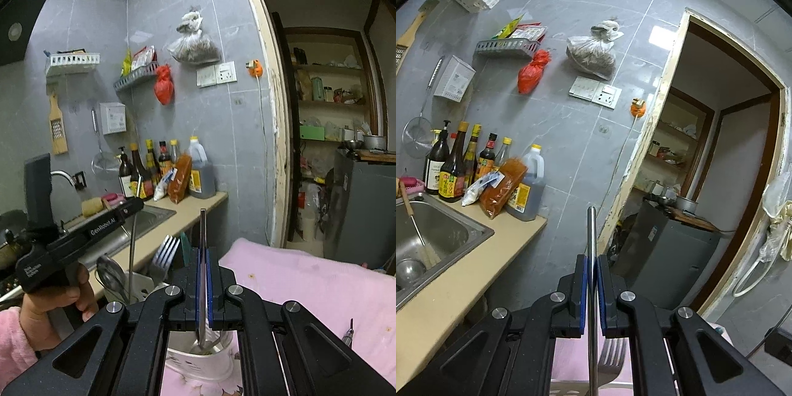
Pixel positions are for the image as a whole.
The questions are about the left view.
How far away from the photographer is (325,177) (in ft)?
4.84

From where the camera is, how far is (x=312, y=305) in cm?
24.9

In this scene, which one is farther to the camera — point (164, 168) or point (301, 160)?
point (301, 160)

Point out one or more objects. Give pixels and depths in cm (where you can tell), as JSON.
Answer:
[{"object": "white cup", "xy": [201, 365], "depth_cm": 13.7}, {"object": "flat metal utensil handle", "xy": [203, 232]}, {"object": "white holder", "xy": [140, 289], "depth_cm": 23.4}, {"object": "spoon", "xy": [111, 279], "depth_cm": 22.6}, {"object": "fork", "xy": [165, 253], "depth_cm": 23.5}, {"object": "pink cloth", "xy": [320, 289], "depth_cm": 27.3}]

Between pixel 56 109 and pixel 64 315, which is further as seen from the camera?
pixel 56 109

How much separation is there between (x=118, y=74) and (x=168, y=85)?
0.38 metres

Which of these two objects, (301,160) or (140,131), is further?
(301,160)

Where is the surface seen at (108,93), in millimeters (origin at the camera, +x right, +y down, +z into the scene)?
(-466, -547, 786)

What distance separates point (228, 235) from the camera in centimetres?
88.3

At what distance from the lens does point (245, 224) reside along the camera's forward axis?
81.0cm

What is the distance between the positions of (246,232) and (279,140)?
1.409 ft

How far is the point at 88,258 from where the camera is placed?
0.67 metres

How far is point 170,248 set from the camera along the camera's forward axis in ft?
0.78

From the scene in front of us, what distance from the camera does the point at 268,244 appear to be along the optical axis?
0.78 metres

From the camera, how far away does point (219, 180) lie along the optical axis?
2.648ft

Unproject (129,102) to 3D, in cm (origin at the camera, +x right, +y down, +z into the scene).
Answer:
(-38.1, -53.5, 90.1)

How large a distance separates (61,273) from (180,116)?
0.80 m

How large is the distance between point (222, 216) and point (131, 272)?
663mm
